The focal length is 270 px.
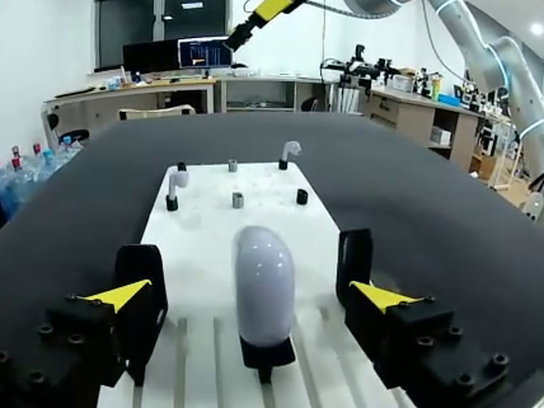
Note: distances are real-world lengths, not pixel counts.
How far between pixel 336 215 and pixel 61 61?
3042mm

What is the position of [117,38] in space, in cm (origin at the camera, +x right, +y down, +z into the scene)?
(-165.6, -179.4, 214.5)

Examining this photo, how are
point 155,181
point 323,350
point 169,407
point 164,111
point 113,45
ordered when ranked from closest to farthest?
point 169,407 → point 323,350 → point 155,181 → point 164,111 → point 113,45

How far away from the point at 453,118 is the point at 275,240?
7.768ft

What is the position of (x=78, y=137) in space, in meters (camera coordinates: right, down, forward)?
(-1.563, -0.519, 1.706)

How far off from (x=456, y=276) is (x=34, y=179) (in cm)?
177.4

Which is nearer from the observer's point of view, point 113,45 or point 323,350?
point 323,350

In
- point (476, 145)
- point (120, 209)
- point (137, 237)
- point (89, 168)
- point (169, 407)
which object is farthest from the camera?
point (476, 145)

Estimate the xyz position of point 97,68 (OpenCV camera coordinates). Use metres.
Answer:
(-1.912, -1.492, 2.211)

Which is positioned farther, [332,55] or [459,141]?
[332,55]

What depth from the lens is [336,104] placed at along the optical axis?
93.75 inches

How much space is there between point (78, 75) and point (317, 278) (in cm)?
323.7

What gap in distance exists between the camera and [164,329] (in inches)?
4.93

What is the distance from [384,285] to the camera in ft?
0.566

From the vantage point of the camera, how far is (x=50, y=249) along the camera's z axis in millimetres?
170

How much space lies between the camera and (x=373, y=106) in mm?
1920

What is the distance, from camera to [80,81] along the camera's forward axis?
216.2 centimetres

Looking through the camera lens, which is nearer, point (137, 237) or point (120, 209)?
point (137, 237)

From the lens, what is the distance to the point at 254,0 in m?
2.169

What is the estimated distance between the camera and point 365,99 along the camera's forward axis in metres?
2.015

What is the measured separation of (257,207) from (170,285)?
0.367 feet

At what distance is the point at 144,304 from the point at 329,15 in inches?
123.17

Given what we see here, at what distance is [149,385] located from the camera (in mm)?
94
